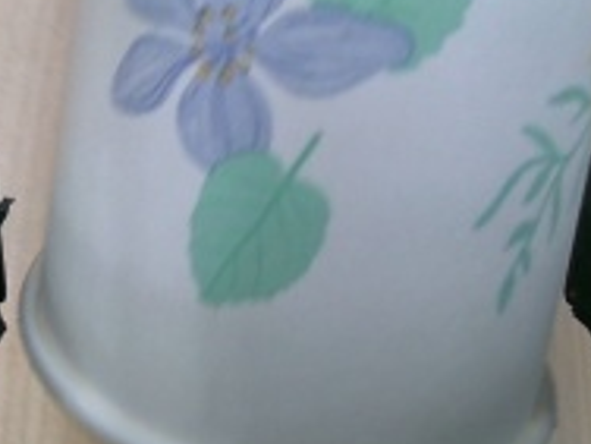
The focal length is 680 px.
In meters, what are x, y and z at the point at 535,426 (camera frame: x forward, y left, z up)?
(0.085, -0.028, -0.024)

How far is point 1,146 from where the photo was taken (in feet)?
0.524

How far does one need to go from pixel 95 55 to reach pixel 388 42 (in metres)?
0.030

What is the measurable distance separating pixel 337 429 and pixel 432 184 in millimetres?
27

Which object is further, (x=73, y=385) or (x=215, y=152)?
(x=73, y=385)

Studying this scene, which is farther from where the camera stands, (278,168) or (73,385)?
(73,385)

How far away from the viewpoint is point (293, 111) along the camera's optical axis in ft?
0.208

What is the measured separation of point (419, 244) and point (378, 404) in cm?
1.7

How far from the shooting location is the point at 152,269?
0.069 meters

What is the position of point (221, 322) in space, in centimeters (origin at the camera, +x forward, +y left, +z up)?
(6.9, 0.8, -1.0)

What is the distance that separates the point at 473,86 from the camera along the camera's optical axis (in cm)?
6.5

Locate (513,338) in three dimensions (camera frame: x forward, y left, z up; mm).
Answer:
(77, -23, -12)

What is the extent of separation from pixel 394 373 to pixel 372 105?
0.027 metres

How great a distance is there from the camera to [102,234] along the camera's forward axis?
2.81 inches

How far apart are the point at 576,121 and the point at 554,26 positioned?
0.035 feet

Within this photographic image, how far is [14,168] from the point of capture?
0.160 metres

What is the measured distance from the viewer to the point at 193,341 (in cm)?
7.4

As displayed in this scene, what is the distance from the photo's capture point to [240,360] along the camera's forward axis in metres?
0.072

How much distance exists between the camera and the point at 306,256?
0.219 feet
